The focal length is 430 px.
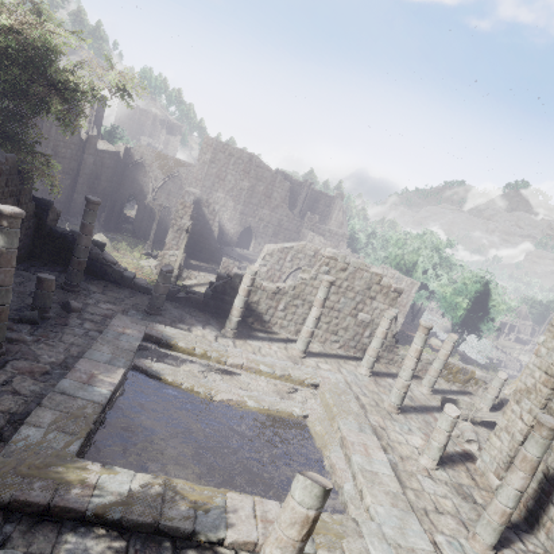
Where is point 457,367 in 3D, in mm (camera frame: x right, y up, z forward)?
(10483, -5283, 24222)

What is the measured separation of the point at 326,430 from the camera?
14.5m

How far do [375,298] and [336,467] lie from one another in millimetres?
11681

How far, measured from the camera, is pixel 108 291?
783 inches

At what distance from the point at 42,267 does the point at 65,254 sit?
1.27 metres

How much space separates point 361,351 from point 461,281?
2049 centimetres

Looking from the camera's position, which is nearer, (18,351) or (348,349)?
(18,351)

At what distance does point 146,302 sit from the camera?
20237mm

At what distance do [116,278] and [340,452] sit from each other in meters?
13.5

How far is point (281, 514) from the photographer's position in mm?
5588

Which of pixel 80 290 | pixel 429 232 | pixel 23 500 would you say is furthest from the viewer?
pixel 429 232

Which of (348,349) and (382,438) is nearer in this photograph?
(382,438)

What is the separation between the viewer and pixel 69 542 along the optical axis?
7189 mm

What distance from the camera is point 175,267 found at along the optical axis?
3121 cm

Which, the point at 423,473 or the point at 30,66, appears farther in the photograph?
the point at 30,66

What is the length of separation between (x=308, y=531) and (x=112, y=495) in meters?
4.51

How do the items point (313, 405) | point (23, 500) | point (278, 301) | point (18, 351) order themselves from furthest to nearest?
point (278, 301) > point (313, 405) > point (18, 351) > point (23, 500)

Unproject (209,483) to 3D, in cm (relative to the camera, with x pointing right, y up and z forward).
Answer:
(-160, -497, 1005)

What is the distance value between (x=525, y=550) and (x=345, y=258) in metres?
14.2

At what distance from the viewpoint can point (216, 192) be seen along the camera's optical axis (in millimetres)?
51638

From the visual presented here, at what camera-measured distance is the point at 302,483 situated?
5387 mm

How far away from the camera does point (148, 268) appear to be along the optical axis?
109 ft

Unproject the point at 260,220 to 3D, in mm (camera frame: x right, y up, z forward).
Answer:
(-1833, 6645, 53057)
